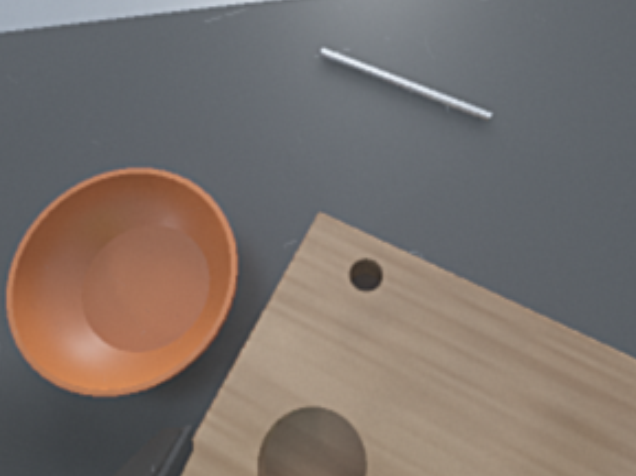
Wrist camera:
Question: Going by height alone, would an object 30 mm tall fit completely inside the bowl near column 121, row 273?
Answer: no

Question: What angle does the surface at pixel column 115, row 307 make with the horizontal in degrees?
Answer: 0

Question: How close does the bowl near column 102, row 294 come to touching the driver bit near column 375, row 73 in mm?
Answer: 92

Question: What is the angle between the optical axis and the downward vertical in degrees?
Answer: 19

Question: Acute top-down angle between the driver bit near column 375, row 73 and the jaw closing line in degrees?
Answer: 27

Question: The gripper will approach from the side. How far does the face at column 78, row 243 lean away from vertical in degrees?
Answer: 46

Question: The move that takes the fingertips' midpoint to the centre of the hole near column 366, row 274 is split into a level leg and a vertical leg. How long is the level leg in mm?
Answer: 43

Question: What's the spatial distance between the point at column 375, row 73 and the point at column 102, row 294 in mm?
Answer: 150

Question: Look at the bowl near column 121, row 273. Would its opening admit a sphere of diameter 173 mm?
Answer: no

